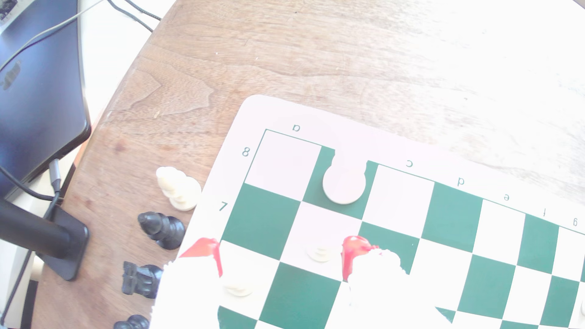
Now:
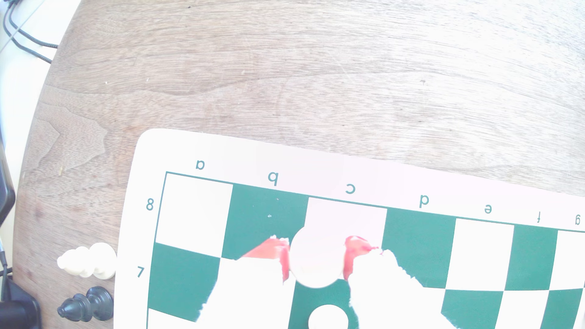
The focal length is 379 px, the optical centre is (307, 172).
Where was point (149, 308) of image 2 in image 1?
[223, 239]
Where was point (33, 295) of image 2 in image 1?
[86, 223]
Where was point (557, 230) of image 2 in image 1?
[558, 226]
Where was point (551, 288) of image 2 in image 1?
[553, 273]
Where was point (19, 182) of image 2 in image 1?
[101, 118]
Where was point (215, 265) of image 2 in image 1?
[295, 208]
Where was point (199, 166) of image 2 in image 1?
[295, 129]
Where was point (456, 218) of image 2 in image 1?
[483, 199]
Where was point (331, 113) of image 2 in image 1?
[400, 109]
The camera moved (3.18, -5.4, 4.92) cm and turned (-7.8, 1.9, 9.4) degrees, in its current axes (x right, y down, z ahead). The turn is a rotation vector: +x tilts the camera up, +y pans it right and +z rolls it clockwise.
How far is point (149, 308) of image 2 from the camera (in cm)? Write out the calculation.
Same point in image 1: (223, 239)
Lens distortion: too large to triangulate
Depth by eye ≈ 17.1 cm
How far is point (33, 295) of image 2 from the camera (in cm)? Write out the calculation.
Same point in image 1: (86, 223)
Lens distortion: too large to triangulate
Depth by eye ≈ 17.3 cm
